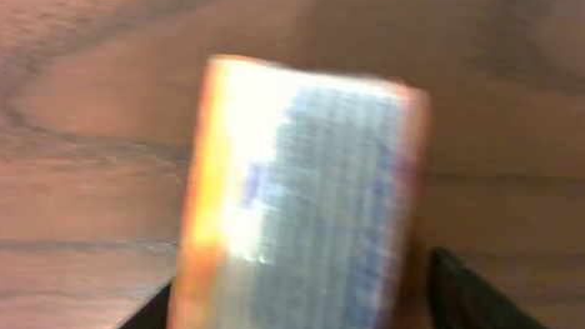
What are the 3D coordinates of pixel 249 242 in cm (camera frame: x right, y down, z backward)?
(-0.8, 1.4, -7.4)

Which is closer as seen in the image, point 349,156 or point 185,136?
point 349,156

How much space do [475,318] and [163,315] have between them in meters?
0.055

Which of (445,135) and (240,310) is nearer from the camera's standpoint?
(240,310)

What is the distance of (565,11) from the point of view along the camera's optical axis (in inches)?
4.00

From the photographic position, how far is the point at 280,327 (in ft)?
0.244

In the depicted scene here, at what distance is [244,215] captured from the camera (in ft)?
0.244

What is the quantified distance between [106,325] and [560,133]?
0.126m

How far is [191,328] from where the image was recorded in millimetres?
74

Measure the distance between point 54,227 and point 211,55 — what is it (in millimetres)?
59

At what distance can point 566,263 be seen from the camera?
0.103 m

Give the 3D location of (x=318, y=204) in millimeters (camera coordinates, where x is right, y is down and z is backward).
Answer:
(5, 7, -74)

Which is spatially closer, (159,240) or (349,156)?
(349,156)

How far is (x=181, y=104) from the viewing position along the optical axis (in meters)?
0.104

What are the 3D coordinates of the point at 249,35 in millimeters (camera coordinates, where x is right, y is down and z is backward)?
(-11, -33, -104)

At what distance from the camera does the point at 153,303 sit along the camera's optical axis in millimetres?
76

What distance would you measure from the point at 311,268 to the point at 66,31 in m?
0.086

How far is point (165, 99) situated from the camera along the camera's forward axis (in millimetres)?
104

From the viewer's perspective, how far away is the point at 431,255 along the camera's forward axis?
9.9 cm

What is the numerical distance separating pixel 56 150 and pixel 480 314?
10.3cm

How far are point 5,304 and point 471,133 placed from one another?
0.412 feet
